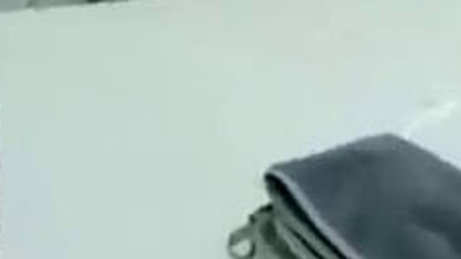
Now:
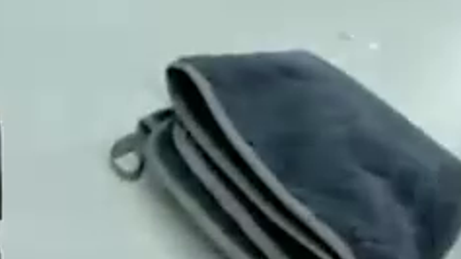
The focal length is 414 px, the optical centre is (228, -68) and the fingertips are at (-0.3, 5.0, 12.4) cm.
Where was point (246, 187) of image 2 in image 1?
[329, 257]
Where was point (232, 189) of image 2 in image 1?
out of view
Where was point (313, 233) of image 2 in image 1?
out of view
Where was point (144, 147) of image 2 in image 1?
[254, 234]
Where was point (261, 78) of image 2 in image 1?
[341, 168]
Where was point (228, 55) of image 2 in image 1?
[313, 155]
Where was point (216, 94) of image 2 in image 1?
[302, 189]
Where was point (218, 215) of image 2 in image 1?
out of view
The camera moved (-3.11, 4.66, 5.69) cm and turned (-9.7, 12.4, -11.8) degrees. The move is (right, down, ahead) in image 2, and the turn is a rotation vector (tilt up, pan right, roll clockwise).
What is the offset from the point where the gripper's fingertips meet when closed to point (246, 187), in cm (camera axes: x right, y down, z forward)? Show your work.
Match in image 1: (329, 257)
Lens distortion: too large to triangulate
Depth ≈ 17.4 cm
Right of the camera ≈ 0.8 cm
Down from the camera ≈ 12.5 cm
Offset = (right, down, depth) - fingertips = (0.8, 12.5, 17.4) - (-0.3, 5.0, 12.4) = (1.1, 7.5, 5.0) cm
Would closing now pinch that exact spot? no
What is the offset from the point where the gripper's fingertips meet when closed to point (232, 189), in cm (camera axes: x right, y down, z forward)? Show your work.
Match in image 1: out of view, so can't triangulate
Depth ≈ 17.9 cm
Right of the camera ≈ 0.2 cm
Down from the camera ≈ 12.9 cm
Offset = (right, down, depth) - fingertips = (0.2, 12.9, 17.9) - (-0.3, 5.0, 12.4) = (0.5, 7.9, 5.5) cm
Would closing now pinch that exact spot? no
